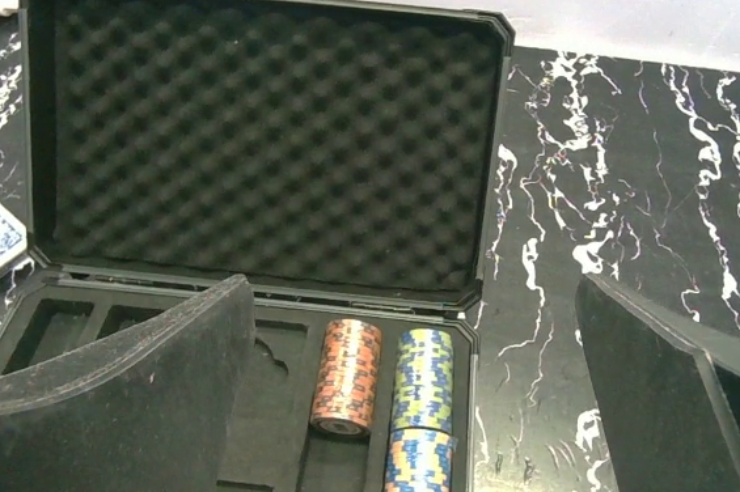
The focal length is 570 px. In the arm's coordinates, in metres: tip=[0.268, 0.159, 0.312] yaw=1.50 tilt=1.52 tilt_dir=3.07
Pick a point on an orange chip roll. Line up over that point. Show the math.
Orange chip roll: at (343, 402)
Going straight down, the gripper lands at: (406, 478)
Gap right in the image ≈ -0.039 m
Gap up in the image ≈ 0.044 m
Image right, in the arm's axes = (cos(yaw), sin(yaw)) = (cos(1.50), sin(1.50)) = (0.071, 0.997)
Image up, in the arm's axes = (-sin(yaw), cos(yaw)) = (-0.997, 0.071)
Move = gap right × image right + gap up × image up = -0.039 × (0.071, 0.997) + 0.044 × (-0.997, 0.071) = (-0.047, -0.036) m
Goal = tip + move = (0.268, 0.159) + (-0.047, -0.036) = (0.221, 0.123) m
Distance to move = √((-0.047)² + (-0.036)²) = 0.059 m
Lined up before the move (within 0.02 m)? 0.059 ≥ 0.02, so no
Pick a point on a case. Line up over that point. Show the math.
Case: at (262, 121)
Going straight down, the gripper lands at: (406, 478)
Gap right in the image ≈ -0.105 m
Gap up in the image ≈ 0.225 m
Image right, in the arm's axes = (cos(yaw), sin(yaw)) = (cos(1.50), sin(1.50)) = (0.071, 0.997)
Image up, in the arm's axes = (-sin(yaw), cos(yaw)) = (-0.997, 0.071)
Move = gap right × image right + gap up × image up = -0.105 × (0.071, 0.997) + 0.225 × (-0.997, 0.071) = (-0.232, -0.089) m
Goal = tip + move = (0.268, 0.159) + (-0.232, -0.089) = (0.036, 0.070) m
Distance to move = √((-0.232)² + (-0.089)²) = 0.248 m
Lined up before the move (within 0.02 m)? 0.248 ≥ 0.02, so no
